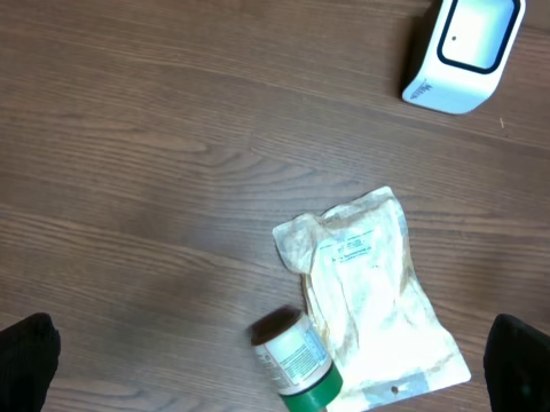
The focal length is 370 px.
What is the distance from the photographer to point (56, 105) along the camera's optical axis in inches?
16.32

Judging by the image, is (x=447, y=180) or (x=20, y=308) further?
(x=447, y=180)

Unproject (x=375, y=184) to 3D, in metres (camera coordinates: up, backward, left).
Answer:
(0.026, -0.459, -0.121)

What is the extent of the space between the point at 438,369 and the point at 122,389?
35.1 centimetres

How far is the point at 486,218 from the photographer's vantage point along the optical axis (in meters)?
0.476

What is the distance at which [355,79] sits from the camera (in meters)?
0.470

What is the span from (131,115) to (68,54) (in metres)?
0.105

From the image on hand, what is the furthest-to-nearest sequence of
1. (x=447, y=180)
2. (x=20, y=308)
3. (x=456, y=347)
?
1. (x=447, y=180)
2. (x=456, y=347)
3. (x=20, y=308)

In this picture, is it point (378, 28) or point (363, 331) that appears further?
point (378, 28)

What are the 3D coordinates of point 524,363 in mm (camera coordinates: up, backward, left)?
(-34, -84, -54)

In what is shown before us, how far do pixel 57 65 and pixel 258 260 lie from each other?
0.327 meters

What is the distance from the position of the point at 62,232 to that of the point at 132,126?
0.144 m

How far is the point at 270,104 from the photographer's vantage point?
451mm

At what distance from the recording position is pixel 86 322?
397 mm

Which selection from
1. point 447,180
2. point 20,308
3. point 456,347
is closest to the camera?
point 20,308

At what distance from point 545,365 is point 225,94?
1.374 ft

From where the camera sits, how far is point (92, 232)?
407 millimetres

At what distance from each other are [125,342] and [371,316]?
274 millimetres

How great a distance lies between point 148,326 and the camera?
1.331 ft

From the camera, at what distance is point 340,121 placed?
0.461m

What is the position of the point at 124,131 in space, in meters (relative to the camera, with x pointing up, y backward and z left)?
(0.087, -0.423, 0.175)

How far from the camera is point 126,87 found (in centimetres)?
42.8

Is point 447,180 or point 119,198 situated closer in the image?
point 119,198
